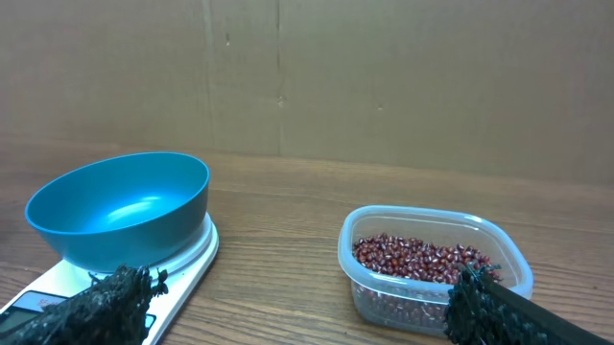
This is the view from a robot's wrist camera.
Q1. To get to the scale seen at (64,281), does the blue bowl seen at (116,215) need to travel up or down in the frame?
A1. down

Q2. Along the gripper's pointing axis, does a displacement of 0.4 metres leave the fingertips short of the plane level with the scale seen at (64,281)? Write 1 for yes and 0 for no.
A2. 0

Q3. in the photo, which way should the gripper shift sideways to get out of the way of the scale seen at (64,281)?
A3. right

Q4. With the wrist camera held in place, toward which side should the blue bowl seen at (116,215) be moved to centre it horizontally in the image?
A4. right

